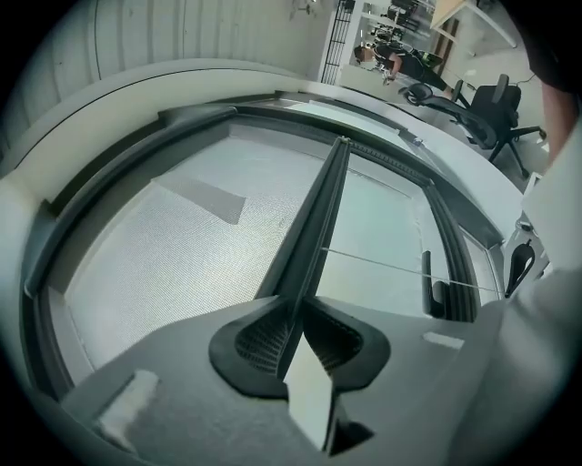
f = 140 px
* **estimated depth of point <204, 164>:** 32.1 cm
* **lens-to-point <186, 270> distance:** 16.5 cm
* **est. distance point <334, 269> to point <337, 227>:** 8.4 cm
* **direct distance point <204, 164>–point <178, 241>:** 24.6 cm
